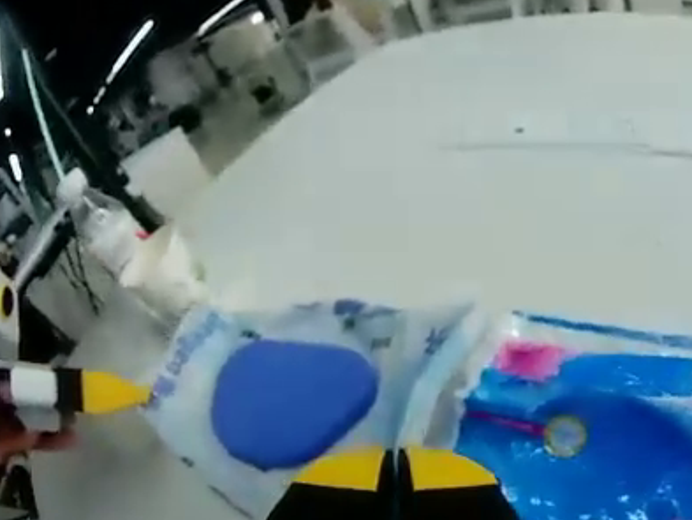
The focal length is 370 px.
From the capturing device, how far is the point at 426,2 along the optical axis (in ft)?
8.782

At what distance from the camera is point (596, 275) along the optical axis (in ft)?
0.564

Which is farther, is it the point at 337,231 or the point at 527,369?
the point at 337,231

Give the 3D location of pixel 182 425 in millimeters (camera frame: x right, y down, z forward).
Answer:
(-104, 101, 199)

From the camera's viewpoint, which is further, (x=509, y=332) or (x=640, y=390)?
(x=509, y=332)

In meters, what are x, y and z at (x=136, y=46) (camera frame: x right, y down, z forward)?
(-2.537, -2.490, 3.358)

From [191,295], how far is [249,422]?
0.135 meters

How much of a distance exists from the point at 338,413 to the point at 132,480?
0.677 feet

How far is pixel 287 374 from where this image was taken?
7.20 inches

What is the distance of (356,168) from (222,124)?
3901 millimetres

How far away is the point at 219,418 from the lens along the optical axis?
0.629ft

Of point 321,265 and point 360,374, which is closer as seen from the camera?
point 360,374

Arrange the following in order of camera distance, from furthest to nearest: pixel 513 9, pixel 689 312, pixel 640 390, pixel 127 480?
pixel 513 9, pixel 127 480, pixel 689 312, pixel 640 390

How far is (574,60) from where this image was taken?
0.379m

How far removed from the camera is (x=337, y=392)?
0.159 m

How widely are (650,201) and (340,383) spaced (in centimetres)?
22.3

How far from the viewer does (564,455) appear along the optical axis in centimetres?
11.3

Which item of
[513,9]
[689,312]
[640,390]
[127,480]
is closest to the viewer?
[640,390]

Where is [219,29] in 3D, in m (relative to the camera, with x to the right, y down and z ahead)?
(-1.486, -2.574, 3.436)

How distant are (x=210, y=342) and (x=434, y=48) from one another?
70.9cm

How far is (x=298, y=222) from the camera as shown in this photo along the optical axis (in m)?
0.359

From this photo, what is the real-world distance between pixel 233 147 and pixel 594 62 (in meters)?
3.644

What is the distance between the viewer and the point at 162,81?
368.4cm
